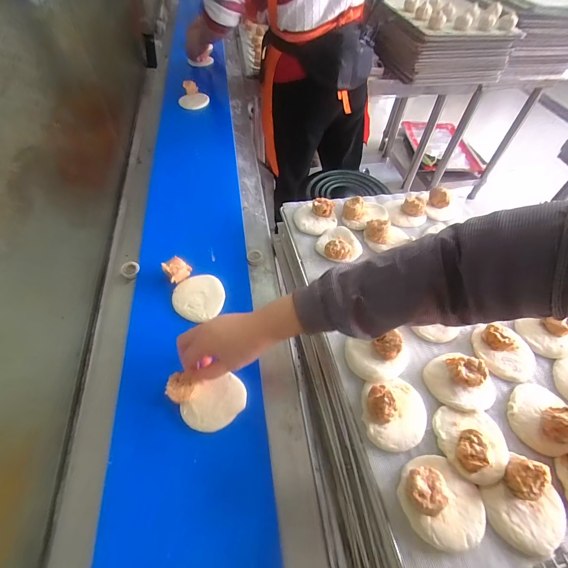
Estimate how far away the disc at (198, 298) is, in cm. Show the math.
Edges: (171, 298), (225, 298)
Actual size ≈ 9.1 cm
Apparent size = 225 − 171 = 54 px
Focal length ≈ 320 px
Depth = focal length × actual size / apparent size = 320 × 9.1 / 54 = 53.9 cm
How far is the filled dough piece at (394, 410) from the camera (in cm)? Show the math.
Edges: (396, 378), (396, 452)
Actual size ≈ 8.9 cm
Apparent size = 452 − 378 = 74 px
Depth = focal length × actual size / apparent size = 320 × 8.9 / 74 = 38.5 cm
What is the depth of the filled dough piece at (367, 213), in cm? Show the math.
Edges: (341, 214), (388, 214)
Actual size ≈ 9.1 cm
Apparent size = 388 − 341 = 47 px
Depth = focal length × actual size / apparent size = 320 × 9.1 / 47 = 62.0 cm
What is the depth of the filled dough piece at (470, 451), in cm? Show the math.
Edges: (441, 406), (502, 478)
Actual size ≈ 10.9 cm
Apparent size = √((502 − 441)² + (478 − 406)²) = 94 px
Depth = focal length × actual size / apparent size = 320 × 10.9 / 94 = 37.1 cm
